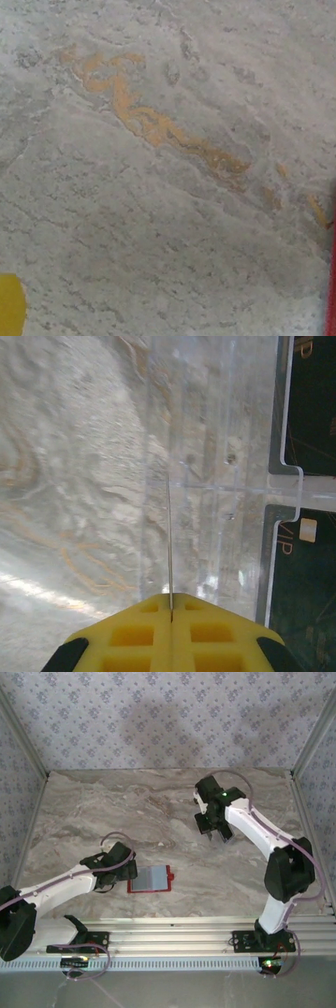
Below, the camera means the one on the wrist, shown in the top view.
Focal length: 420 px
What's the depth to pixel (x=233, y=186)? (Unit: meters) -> around 0.136 m
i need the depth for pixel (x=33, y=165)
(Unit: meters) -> around 0.145 m
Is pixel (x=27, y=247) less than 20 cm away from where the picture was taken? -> yes
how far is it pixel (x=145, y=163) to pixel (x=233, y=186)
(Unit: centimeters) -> around 3.0 cm
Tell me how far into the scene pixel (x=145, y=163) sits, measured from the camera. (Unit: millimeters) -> around 140 mm
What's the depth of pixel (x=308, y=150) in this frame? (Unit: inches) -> around 5.2 in
